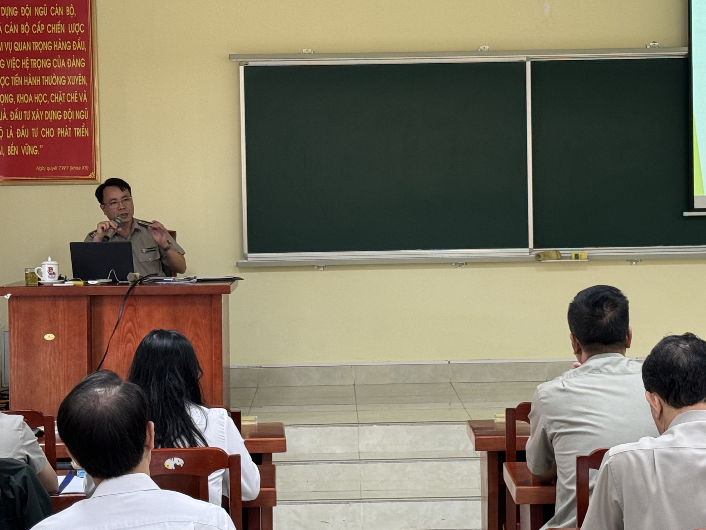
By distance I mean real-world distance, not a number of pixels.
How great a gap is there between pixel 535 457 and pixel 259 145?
4015 millimetres

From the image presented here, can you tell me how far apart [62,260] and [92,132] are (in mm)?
850

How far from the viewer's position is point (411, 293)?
6.59 metres

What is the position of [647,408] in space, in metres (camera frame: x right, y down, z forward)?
(0.82, 0.40, 2.80)

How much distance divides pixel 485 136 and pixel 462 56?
53cm

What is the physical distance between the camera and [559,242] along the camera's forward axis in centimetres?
656

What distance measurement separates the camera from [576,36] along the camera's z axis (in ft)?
21.3

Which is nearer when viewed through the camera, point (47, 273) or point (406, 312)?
point (47, 273)

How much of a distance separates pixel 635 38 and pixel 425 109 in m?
1.44

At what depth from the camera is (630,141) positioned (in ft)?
21.3

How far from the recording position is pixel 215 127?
655 cm

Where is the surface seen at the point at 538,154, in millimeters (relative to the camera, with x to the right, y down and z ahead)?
(1209, -722, 6530)

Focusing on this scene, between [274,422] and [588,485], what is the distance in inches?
99.7

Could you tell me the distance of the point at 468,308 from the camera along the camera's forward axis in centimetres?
659

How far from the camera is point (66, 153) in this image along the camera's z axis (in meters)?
6.52

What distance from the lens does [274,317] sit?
6597 mm

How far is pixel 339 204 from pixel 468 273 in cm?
96

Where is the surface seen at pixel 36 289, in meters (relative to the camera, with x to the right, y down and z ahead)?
(-1.53, 0.12, 4.93)

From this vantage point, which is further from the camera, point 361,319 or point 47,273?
point 361,319

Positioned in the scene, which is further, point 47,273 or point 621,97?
point 621,97

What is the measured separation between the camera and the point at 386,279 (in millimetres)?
6594
